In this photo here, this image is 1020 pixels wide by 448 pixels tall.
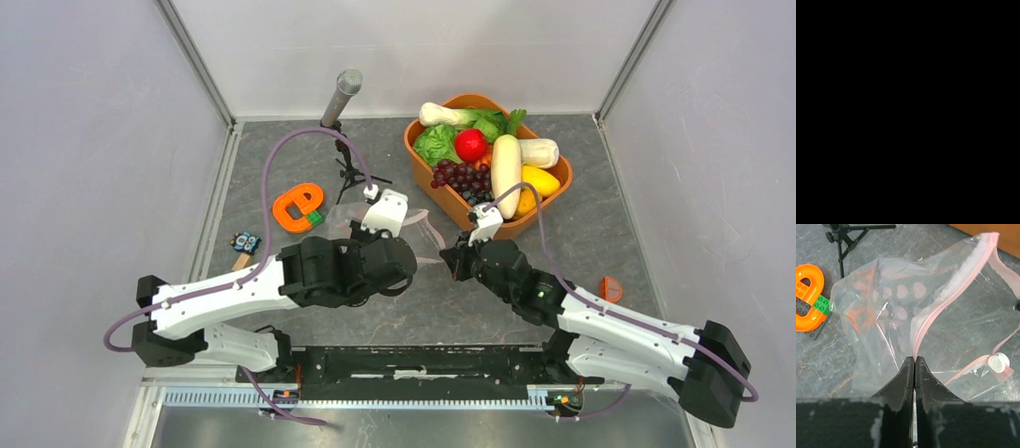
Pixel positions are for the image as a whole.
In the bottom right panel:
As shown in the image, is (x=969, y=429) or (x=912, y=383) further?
(x=912, y=383)

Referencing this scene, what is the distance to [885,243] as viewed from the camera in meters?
0.458

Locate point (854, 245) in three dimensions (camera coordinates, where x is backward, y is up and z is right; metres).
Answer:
(-0.463, 0.206, -0.121)

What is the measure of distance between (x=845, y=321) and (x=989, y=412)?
0.441 metres

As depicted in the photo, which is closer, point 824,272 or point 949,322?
point 949,322

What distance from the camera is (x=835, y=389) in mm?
438

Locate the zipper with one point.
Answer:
[995,243]

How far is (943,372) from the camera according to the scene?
0.391 meters

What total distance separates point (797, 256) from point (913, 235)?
29.1cm

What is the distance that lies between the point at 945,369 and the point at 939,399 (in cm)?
32.4

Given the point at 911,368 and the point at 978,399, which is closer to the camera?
the point at 911,368

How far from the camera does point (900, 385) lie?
93 mm

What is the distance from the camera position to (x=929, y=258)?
417 mm

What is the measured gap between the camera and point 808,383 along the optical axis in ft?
1.485

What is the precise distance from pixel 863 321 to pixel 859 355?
0.241ft

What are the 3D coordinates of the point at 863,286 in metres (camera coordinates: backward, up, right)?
(-0.421, 0.102, -0.091)

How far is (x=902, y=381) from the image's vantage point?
9.7cm

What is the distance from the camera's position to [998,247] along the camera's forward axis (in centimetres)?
37.5
